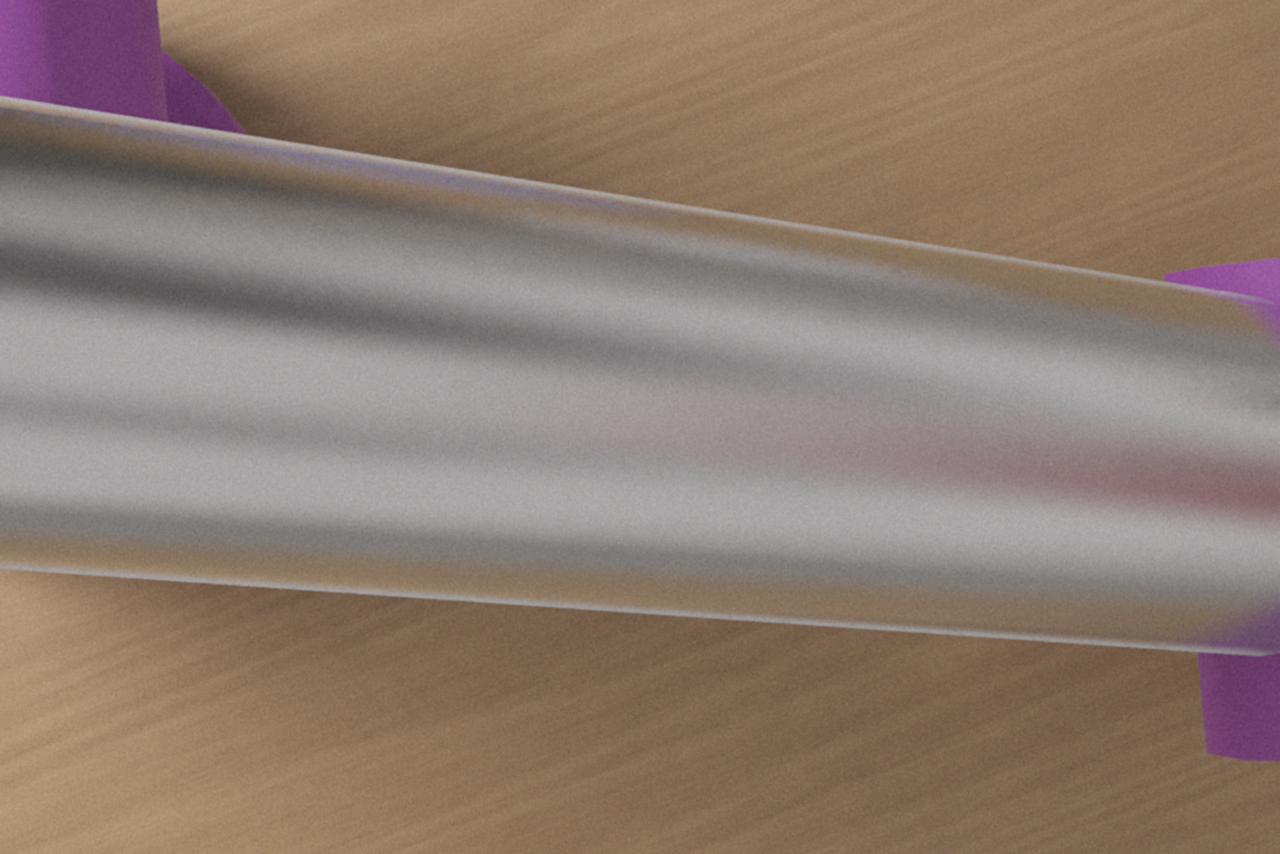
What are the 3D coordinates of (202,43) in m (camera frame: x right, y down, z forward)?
(-0.100, -0.088, 0.800)

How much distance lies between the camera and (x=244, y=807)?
2.625 ft

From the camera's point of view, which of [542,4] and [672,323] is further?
[542,4]

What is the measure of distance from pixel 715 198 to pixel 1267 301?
16.9 cm

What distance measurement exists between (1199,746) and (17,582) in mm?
274

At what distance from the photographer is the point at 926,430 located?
580 millimetres

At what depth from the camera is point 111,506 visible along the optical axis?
500mm

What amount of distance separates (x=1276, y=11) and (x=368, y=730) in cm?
26.6

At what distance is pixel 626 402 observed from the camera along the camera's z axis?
543 mm

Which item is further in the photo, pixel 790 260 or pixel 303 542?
pixel 790 260

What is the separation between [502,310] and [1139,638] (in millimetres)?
173

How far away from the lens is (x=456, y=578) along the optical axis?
0.547 meters

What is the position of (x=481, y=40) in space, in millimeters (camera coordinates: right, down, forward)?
(-36, -89, 800)

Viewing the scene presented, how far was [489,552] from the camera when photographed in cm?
54.3

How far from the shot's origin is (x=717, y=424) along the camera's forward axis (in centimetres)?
55.4

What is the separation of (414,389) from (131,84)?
194mm

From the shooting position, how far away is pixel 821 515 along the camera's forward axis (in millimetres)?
572

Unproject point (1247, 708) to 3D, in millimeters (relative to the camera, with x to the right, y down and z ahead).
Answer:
(119, 55, 684)

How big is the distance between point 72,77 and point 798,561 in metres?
0.192

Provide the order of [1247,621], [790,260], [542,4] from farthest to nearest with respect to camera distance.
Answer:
[542,4], [1247,621], [790,260]

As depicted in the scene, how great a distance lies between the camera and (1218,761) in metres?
0.800

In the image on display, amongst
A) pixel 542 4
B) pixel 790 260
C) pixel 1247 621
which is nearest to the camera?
pixel 790 260
